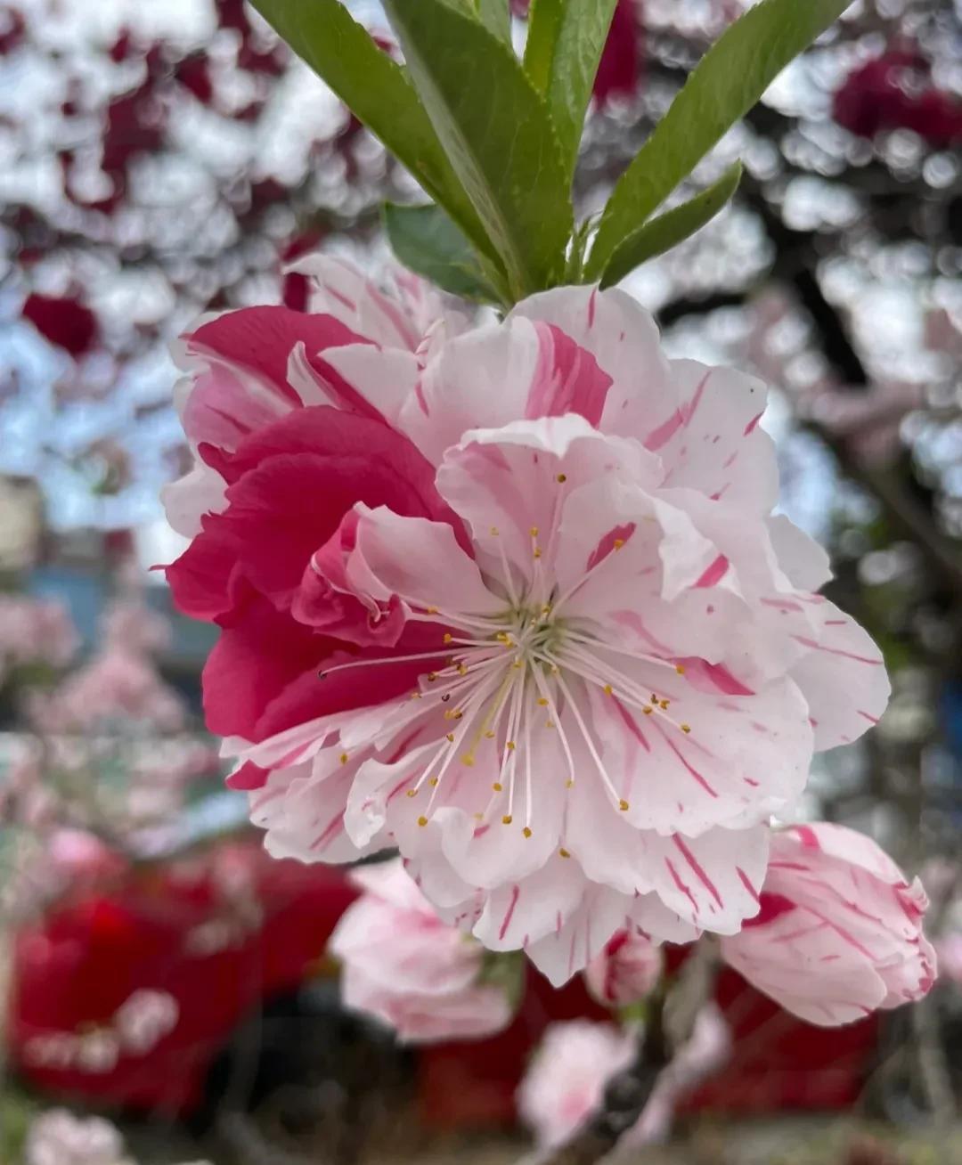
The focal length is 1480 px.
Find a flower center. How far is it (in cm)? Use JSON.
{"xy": [525, 700], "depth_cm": 10.4}
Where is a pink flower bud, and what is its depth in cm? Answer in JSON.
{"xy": [624, 969], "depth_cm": 11.2}
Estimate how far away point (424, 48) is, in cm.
8.4
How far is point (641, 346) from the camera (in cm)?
9.1
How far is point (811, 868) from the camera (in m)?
0.10
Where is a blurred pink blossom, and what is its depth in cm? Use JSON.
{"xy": [835, 927], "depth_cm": 10.1}
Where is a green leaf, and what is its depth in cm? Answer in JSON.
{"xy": [671, 227], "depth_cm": 9.5}
